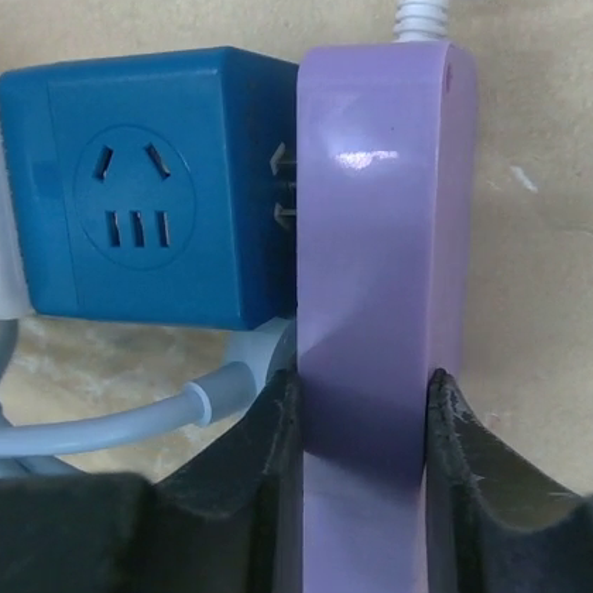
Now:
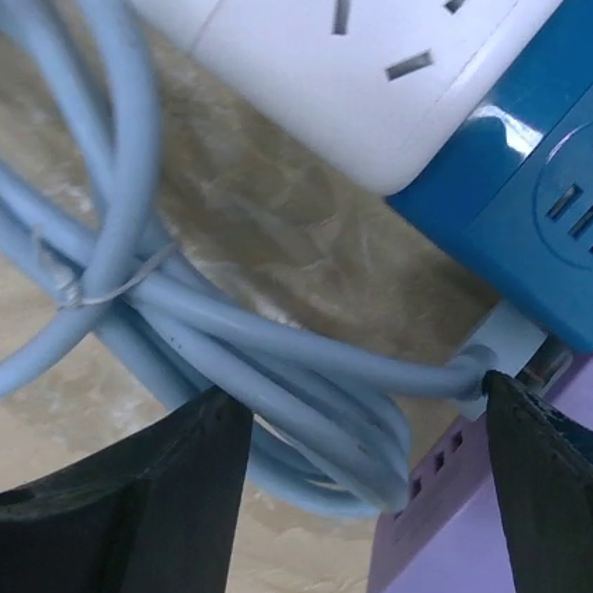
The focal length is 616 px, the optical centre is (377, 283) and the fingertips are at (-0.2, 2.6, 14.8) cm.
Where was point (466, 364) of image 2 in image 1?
[190, 391]
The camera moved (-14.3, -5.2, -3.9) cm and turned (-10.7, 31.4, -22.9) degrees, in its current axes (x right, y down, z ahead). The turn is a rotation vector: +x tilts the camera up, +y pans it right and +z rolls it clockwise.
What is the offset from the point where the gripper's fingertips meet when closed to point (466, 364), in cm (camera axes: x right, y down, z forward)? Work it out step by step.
Match in image 1: (190, 391)
Lens distortion: small
With the camera's turn undone = (190, 391) rotated by (10.7, -31.4, 22.9) degrees = (-320, 91)
Parallax in x = -320 - 466 = -786 px
Pixels from centre = -320 - 377 = -697 px
Depth = (focal length · move right - pixels from centre · move ahead) / parallax = (616 · (-14.3) - (-697) · (-3.9)) / (-786) = (-8808.8 - 2718.3) / (-786) = -11527.1 / (-786) = 14.7 cm
Right of the camera = (x - centre x) · depth / focal length = (466 - 377) · 14.7 / 616 = 2.1 cm
Down from the camera = (y - centre y) · depth / focal length = (364 - 283) · 14.7 / 616 = 1.9 cm
From the fingertips = (right, down, depth) - fingertips = (2.1, 1.9, 14.7) - (-0.2, 2.6, 14.8) = (2.3, -0.7, -0.1) cm
Would closing now pinch that exact spot? maybe
